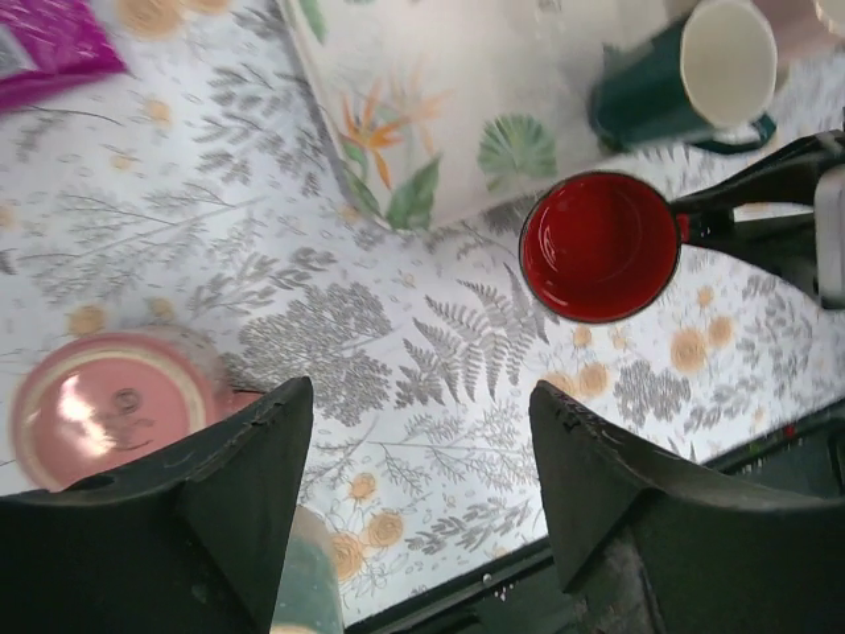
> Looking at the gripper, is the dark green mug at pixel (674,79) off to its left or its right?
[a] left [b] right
[b] right
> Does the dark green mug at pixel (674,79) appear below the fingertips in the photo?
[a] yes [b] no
[b] no
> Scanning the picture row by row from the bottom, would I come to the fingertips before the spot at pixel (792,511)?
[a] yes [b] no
[b] no
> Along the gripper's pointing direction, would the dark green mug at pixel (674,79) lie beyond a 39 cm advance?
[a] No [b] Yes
[a] No
